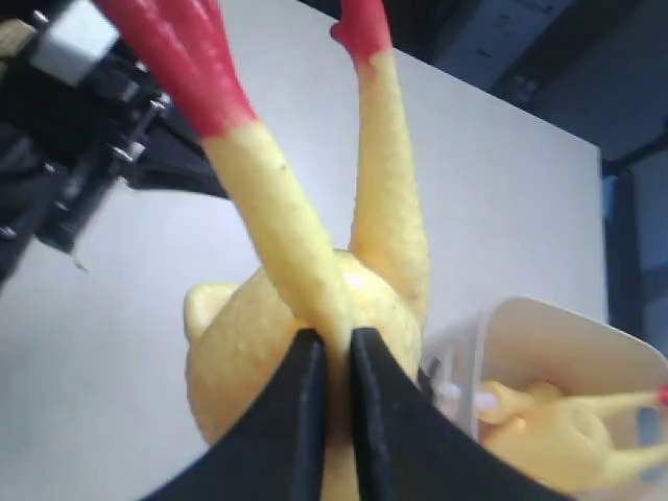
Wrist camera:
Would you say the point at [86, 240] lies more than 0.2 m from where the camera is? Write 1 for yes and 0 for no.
1
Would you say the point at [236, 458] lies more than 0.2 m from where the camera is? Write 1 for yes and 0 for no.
0
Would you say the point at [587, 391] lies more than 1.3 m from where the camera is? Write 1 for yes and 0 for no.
0
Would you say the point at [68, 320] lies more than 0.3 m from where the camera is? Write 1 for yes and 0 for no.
1
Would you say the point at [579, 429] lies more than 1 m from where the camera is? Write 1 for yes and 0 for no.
0
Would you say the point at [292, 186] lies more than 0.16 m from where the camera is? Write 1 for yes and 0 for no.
0
